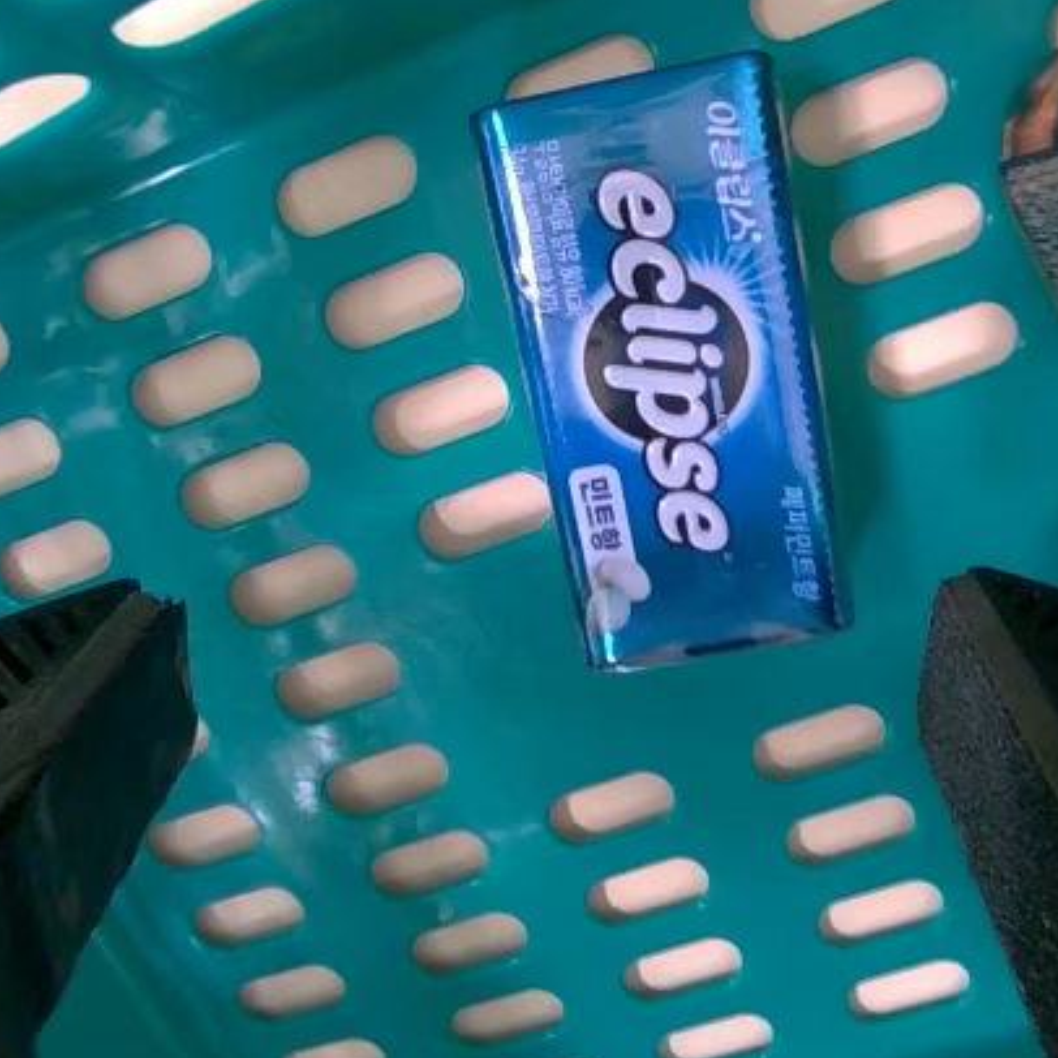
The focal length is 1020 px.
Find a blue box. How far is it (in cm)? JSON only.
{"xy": [639, 186], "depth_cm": 12.9}
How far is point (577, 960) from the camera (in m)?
0.19
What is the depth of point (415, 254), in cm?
15.5
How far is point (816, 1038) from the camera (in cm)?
18.9
